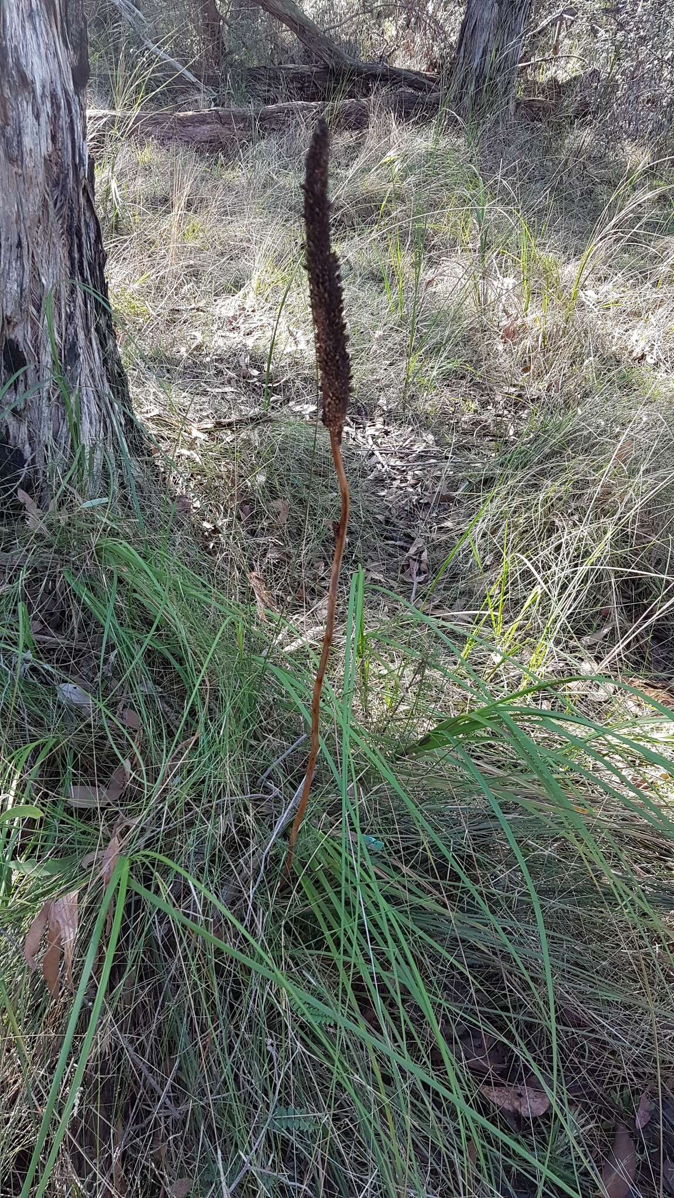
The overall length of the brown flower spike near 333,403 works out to 0.827 m.
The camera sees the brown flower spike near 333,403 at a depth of 1.097 m.
